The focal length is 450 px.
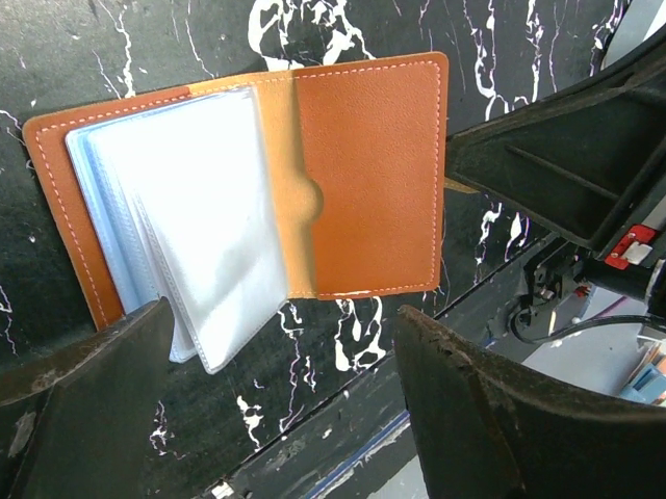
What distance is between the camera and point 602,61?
1.178ft

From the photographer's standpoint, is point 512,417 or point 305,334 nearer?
point 512,417

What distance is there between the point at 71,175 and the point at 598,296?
0.53 meters

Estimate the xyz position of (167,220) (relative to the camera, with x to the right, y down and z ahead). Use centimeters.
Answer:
(-5.7, -1.0, 14.8)

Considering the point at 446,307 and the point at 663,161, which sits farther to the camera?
the point at 446,307

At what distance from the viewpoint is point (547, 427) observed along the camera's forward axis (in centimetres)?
6.3

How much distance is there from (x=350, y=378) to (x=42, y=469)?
230mm

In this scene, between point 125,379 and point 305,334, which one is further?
point 305,334

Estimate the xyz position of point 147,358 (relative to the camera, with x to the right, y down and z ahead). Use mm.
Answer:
(-50, 30, 117)

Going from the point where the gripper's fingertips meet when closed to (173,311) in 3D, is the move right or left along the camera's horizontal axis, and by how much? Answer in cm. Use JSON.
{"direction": "left", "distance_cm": 4.0}

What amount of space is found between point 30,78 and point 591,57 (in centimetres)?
36.6

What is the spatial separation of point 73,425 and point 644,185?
20.3cm

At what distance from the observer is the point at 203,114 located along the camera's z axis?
0.16 meters

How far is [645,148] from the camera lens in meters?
0.18

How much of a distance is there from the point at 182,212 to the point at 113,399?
0.248ft

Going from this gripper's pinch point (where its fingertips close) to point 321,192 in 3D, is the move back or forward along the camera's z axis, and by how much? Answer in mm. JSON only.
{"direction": "forward", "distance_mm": 41}

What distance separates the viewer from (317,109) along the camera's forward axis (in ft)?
0.57

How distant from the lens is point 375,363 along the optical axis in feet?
0.97

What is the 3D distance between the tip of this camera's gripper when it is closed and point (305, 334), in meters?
0.10

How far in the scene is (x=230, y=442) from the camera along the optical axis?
0.23 m

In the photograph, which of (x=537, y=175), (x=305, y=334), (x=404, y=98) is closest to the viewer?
(x=404, y=98)

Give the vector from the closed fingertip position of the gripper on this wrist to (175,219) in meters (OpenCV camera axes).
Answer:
(-0.037, -0.029, 0.003)

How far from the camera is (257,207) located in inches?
7.20

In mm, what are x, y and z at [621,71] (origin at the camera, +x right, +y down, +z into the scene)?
(112, -69, 186)

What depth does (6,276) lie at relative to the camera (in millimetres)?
139

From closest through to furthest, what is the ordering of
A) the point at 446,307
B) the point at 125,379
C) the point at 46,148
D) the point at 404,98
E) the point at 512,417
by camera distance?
1. the point at 512,417
2. the point at 125,379
3. the point at 46,148
4. the point at 404,98
5. the point at 446,307

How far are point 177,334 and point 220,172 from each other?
63 millimetres
